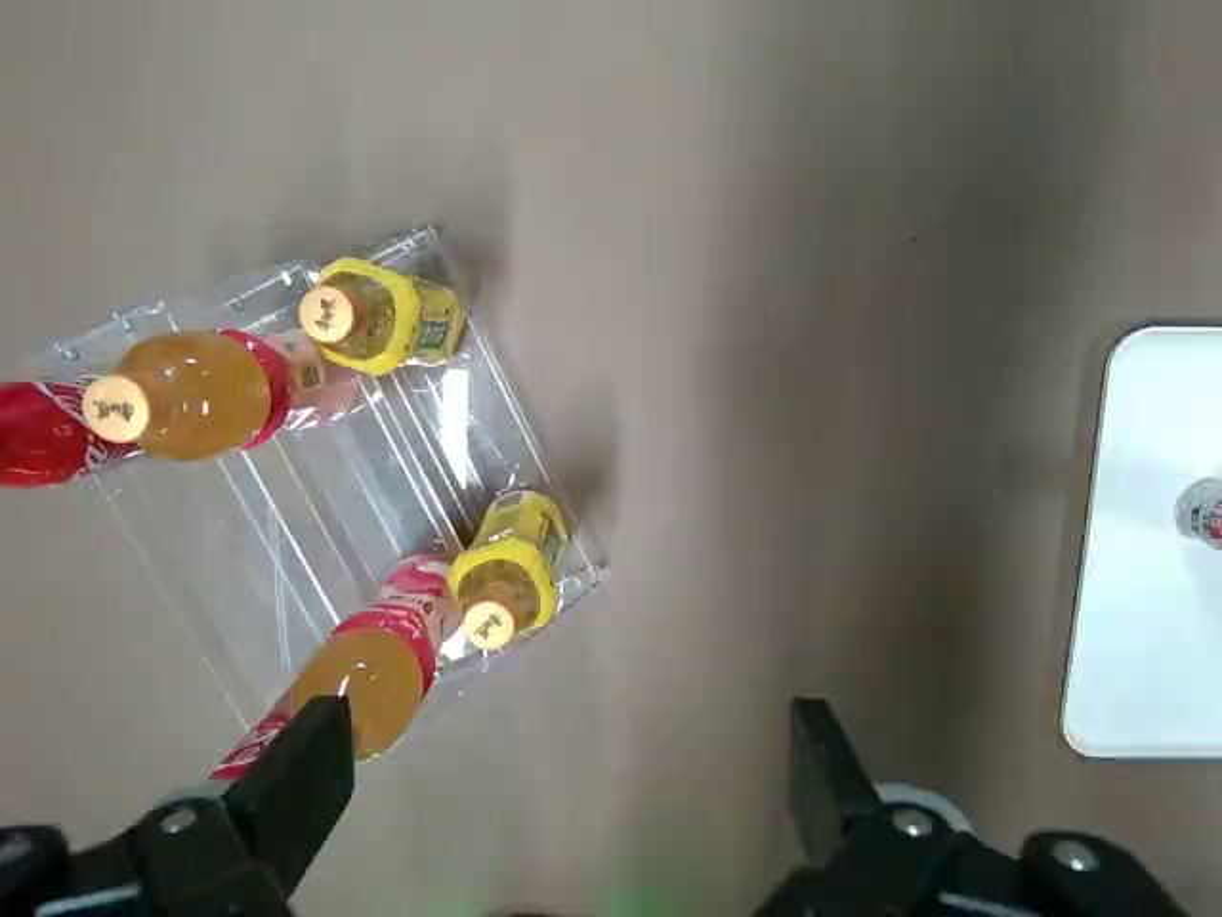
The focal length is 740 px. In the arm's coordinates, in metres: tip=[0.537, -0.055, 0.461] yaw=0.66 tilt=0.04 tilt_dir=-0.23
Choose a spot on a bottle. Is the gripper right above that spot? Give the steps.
Bottle: pixel (503, 581)
Where the gripper would land: (601, 443)
Gap right in the image ~ -0.056 m
Gap up in the image ~ -0.059 m
Image right, in the arm's axes = (cos(yaw), sin(yaw)) = (cos(0.66), sin(0.66)) = (0.790, 0.613)
Image up, in the arm's axes = (-sin(yaw), cos(yaw)) = (-0.613, 0.790)
Move = gap right * image right + gap up * image up = -0.056 * (0.790, 0.613) + (-0.059) * (-0.613, 0.790) = (-0.008, -0.081) m
Target = tip + move = (0.537, -0.055) + (-0.008, -0.081) = (0.529, -0.136) m
Distance to move = sqrt((-0.008)**2 + (-0.081)**2) = 0.081 m
Lined up (within 0.02 m)? 0.081 >= 0.02, so no
